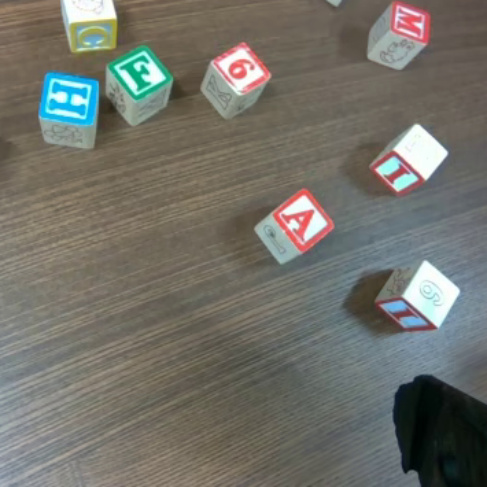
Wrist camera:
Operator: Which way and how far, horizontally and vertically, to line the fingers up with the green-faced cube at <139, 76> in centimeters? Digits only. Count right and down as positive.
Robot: -3.2, -4.4
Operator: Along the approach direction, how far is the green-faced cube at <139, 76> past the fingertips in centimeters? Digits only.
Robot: 21.0
